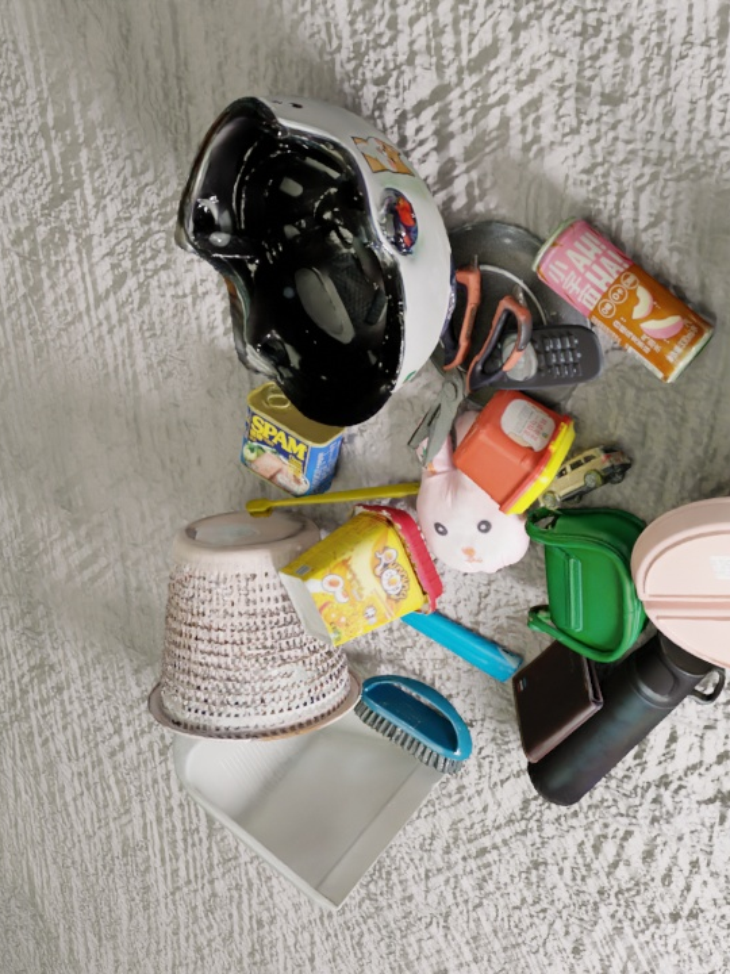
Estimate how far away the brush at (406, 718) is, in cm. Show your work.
Opposite edges: (362, 683), (470, 755)
Real size across the view ≈ 14.1 cm
Apparent size = √((470 − 362)² + (755 − 683)²) = 130 px
Focal length ≈ 1240 px
Depth = focal length × real size ÷ apparent size = 1240 × 14.1 ÷ 130 = 134.5 cm
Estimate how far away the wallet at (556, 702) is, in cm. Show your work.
Opposite edges: (518, 728), (593, 663)
Real size across the view ≈ 9.6 cm
Apparent size = √((593 − 518)² + (728 − 663)²) = 99 px
Depth = focal length × real size ÷ apparent size = 1240 × 9.6 ÷ 99 = 120.2 cm
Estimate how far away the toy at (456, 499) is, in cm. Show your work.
Opposite edges: (456, 418), (523, 557)
Real size across the view ≈ 14.6 cm
Apparent size = √((523 − 456)² + (557 − 418)²) = 154 px
Depth = focal length × real size ÷ apparent size = 1240 × 14.6 ÷ 154 = 117.6 cm
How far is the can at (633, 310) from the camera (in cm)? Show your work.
Opposite edges: (548, 237), (692, 359)
Real size across the view ≈ 15.0 cm
Apparent size = √((692 − 548)² + (359 − 237)²) = 189 px
Depth = focal length × real size ÷ apparent size = 1240 × 15.0 ÷ 189 = 98.4 cm
